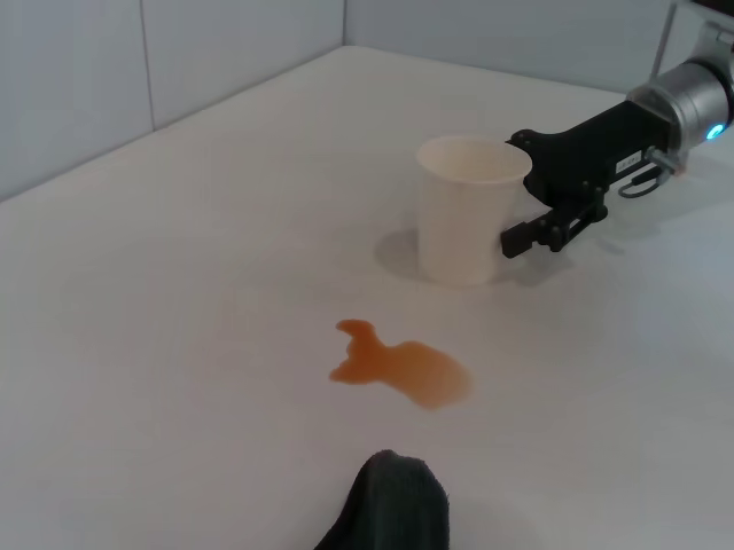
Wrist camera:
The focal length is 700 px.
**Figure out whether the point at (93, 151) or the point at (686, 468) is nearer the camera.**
the point at (686, 468)

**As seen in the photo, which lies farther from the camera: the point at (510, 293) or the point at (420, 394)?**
the point at (510, 293)

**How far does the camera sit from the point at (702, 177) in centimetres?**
64.0 centimetres

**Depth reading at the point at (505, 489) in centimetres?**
32.2 centimetres

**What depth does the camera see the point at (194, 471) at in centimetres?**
31.8 centimetres

